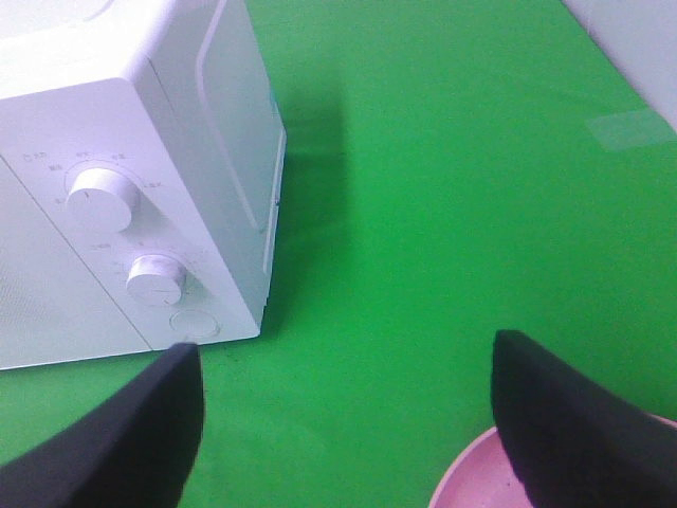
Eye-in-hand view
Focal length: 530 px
- does the camera sit more than 40cm from the point at x=144, y=127
- nope
- Depth estimate for the point at x=565, y=386, please. Reply in plain English.
- In this image, the depth of the point at x=565, y=386 is roughly 9.4cm.
- depth of the point at x=385, y=484
Reply in plain English.
- The point at x=385, y=484 appears at a camera distance of 33.9cm.
- Which is further into the scene, the point at x=502, y=101 or the point at x=552, y=236? Reply in plain English.
- Ranking the point at x=502, y=101 and the point at x=552, y=236 by depth, the farther comes out as the point at x=502, y=101.
- What's the straight distance from the point at x=552, y=236 over to the point at x=621, y=29? Reply in plain English.
- A string stretched from the point at x=552, y=236 to the point at x=621, y=29 would measure 29.7cm.
